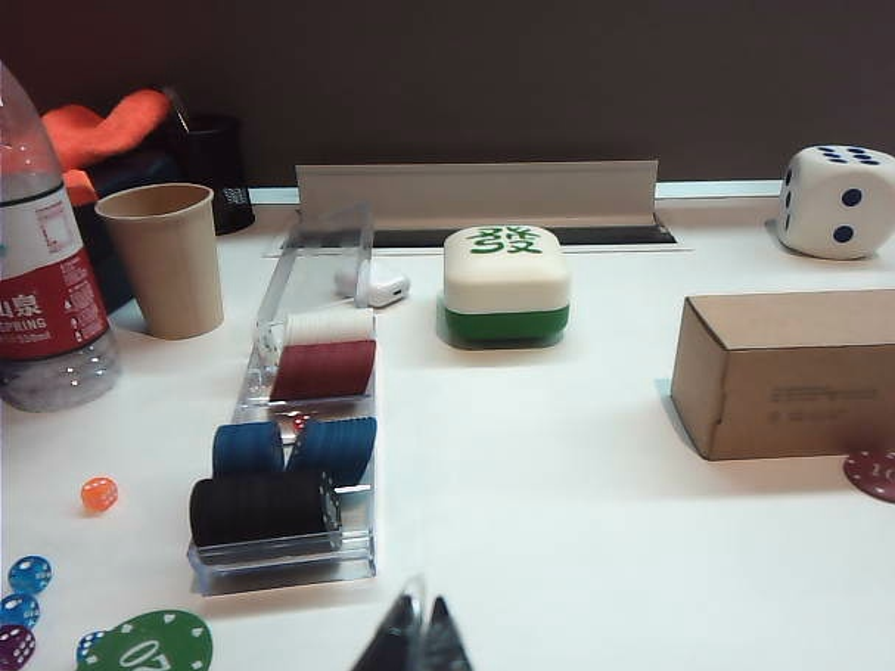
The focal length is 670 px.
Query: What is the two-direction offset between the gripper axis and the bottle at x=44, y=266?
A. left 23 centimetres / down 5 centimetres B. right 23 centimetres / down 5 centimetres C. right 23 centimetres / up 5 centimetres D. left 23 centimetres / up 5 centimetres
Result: A.
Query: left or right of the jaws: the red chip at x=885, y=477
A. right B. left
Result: A.
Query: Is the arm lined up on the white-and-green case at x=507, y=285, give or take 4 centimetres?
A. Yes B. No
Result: B.
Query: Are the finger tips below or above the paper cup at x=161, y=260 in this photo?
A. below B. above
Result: A.
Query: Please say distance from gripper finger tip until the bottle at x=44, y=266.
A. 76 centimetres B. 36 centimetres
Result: B.
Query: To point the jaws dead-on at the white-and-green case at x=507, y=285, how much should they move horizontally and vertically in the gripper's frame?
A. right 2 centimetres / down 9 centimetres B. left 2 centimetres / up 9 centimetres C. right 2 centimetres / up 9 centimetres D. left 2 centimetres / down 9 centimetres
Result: A.
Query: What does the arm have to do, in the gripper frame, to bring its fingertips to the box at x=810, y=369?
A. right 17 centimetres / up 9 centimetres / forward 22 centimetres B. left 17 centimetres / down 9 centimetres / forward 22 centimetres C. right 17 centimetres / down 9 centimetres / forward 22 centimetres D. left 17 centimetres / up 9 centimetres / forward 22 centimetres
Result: C.
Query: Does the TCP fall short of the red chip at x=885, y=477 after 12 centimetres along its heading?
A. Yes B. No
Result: A.
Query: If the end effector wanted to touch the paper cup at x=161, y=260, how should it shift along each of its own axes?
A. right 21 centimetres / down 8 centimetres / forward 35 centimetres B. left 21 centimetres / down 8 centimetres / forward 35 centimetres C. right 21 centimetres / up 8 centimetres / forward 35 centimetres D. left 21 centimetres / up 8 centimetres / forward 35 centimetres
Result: B.
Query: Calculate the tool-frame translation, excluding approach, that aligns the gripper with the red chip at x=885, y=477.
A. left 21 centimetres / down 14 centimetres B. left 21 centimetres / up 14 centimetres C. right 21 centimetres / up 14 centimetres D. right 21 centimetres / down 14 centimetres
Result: D.
